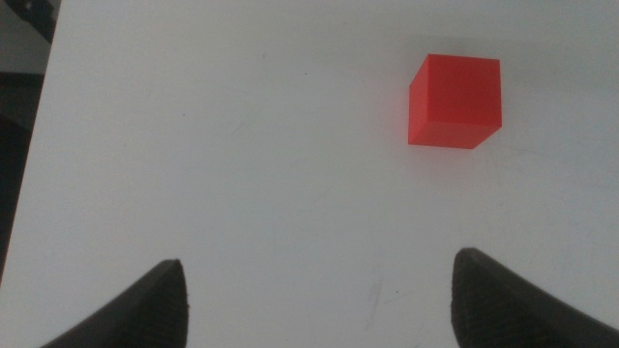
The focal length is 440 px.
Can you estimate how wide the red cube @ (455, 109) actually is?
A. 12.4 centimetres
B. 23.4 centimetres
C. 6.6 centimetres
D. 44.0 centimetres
C
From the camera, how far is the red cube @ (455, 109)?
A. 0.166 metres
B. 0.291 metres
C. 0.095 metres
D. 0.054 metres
B
